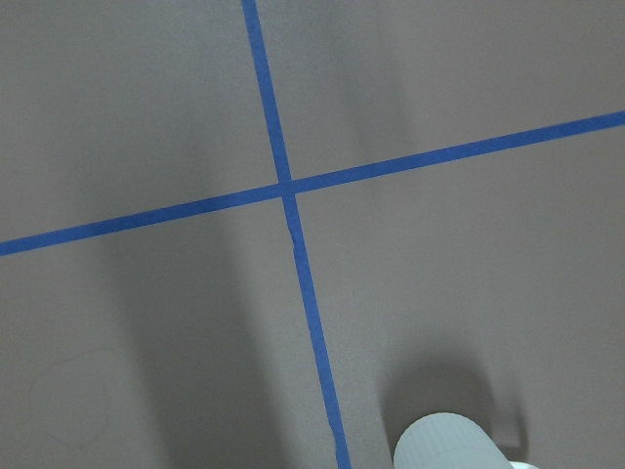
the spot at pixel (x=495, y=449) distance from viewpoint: 30.5 centimetres
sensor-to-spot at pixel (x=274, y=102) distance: 33.4 centimetres
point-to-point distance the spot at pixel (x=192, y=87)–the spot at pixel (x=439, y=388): 29.5 centimetres
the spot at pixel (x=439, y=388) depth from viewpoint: 34.8 centimetres
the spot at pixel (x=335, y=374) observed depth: 34.8 centimetres
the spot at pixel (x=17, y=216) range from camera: 34.1 centimetres
